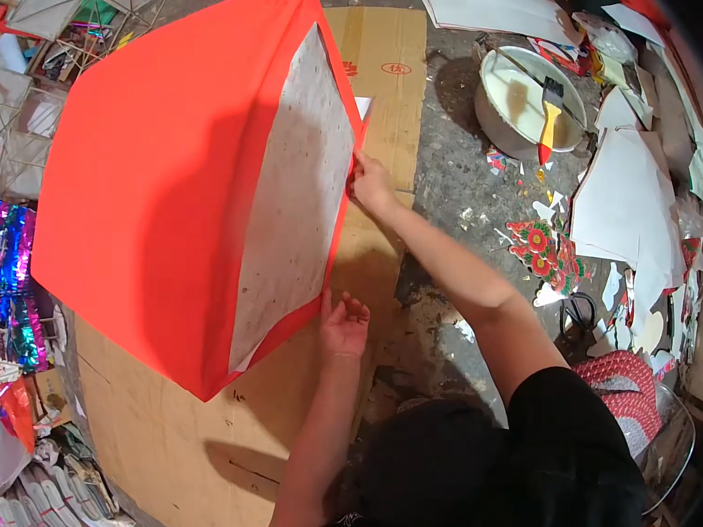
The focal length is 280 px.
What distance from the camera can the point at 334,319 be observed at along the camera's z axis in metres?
0.434

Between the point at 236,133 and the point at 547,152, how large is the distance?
412 millimetres

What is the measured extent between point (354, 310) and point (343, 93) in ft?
1.091

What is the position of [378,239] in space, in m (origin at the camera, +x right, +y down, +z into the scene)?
(0.047, -0.043, 0.501)

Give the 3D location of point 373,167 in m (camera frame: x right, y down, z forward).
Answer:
(0.037, -0.151, 0.429)

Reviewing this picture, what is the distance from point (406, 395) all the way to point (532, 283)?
1.052ft

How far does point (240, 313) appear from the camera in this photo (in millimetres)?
204

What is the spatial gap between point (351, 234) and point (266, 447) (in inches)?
20.51

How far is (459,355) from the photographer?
1.565 feet

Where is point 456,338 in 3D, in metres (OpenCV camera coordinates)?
(0.193, 0.132, 0.480)

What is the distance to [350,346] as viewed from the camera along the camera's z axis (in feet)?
1.346

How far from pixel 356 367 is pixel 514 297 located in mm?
241

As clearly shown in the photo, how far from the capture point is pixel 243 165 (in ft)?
0.555

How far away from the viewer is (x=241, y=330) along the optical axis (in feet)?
0.684

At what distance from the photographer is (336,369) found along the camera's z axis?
388 millimetres

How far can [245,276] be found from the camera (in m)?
0.203

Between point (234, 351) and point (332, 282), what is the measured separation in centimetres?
31.5

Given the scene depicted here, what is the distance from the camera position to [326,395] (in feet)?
1.223
